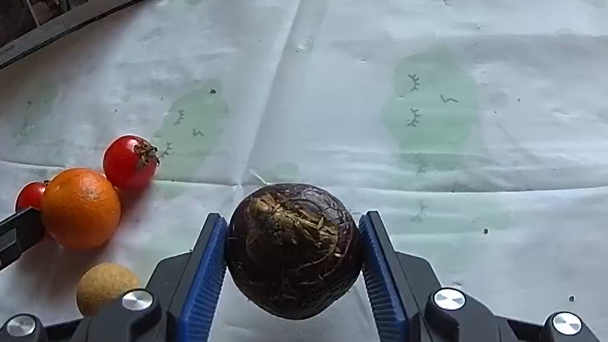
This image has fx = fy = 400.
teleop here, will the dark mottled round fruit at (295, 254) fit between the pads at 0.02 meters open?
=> no
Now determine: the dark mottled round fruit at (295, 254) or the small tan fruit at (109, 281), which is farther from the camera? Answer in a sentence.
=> Between the dark mottled round fruit at (295, 254) and the small tan fruit at (109, 281), the more distant from the lens is the small tan fruit.
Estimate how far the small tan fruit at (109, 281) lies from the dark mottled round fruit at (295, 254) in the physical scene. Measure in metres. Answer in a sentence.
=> Measured point to point, the dark mottled round fruit at (295, 254) and the small tan fruit at (109, 281) are 0.082 meters apart.
